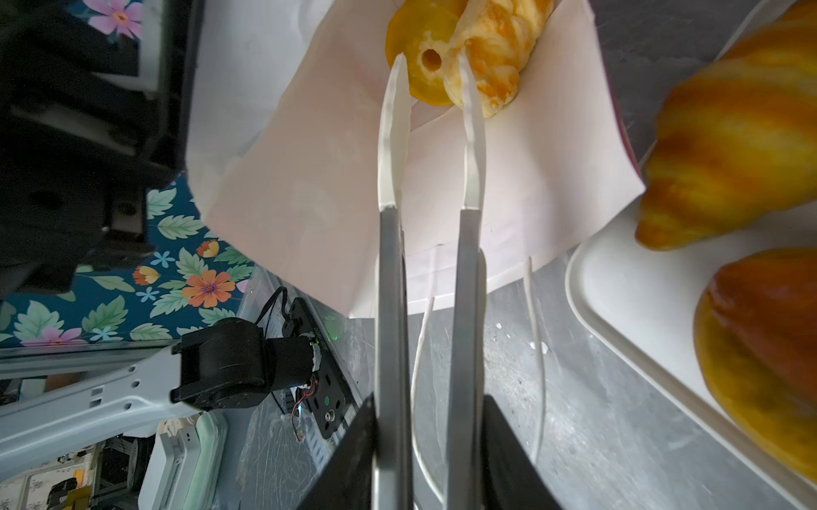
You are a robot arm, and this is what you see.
[request] In a horizontally flipped copy of this photo, which side would the croissant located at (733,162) be on compared with the yellow pastry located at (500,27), left or right?
Options: left | right
[reply] left
[request] Does hugging the right side of the frame give more or less clearance from the croissant than hugging the left side?
Options: more | less
[reply] less
[request] Scanning the photo from top to bottom, do you reach the yellow pastry before the croissant?
Options: yes | no
[reply] yes
[request] Which has less clearance from the photo's bottom edge, the croissant or the yellow pastry?
Options: the yellow pastry | the croissant
[reply] the croissant
[request] If the arm jogs its gripper a bit to the right in the camera image, does that move it toward or away from the yellow pastry?
Options: away from | toward
[reply] toward
